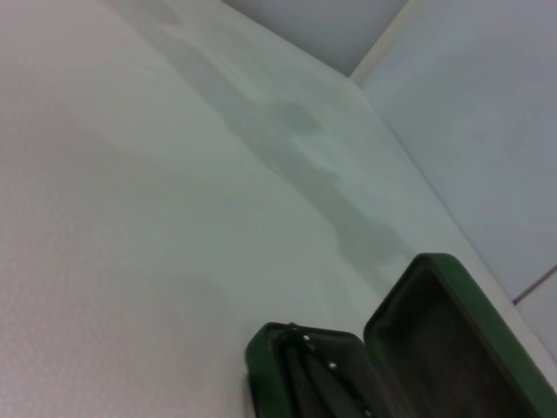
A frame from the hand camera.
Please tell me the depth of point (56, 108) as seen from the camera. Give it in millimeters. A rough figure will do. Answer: About 254mm.
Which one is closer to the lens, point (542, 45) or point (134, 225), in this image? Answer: Point (134, 225).
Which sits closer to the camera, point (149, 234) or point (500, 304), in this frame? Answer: Point (149, 234).
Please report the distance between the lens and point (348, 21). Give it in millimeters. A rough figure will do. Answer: About 664mm.
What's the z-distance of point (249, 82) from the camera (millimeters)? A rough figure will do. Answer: About 447mm.
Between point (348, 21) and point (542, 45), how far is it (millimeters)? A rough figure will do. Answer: About 248mm.
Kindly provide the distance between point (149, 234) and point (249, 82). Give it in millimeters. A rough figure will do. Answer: About 249mm.
